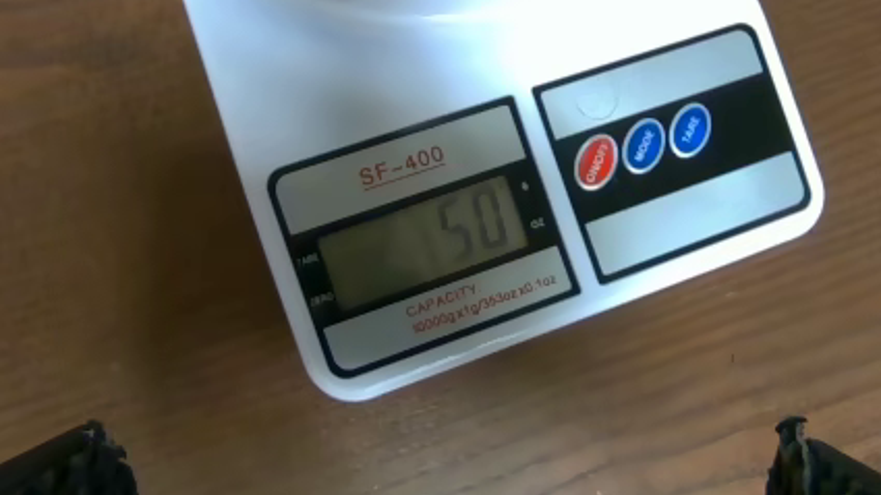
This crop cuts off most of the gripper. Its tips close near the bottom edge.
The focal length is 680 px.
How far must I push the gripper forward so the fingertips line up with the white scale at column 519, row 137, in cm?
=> 9.8 cm.
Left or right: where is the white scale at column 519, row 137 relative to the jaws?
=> Right.
